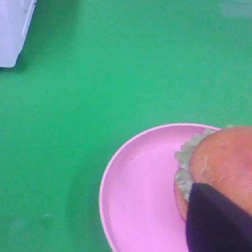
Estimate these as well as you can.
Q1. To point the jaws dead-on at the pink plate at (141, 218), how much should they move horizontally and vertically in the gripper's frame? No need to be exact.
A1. right: 66 millimeters / down: 174 millimeters

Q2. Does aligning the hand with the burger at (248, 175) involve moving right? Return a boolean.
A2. true

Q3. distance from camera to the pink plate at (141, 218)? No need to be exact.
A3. 391 millimeters

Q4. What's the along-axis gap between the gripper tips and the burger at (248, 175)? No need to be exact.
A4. 174 millimeters

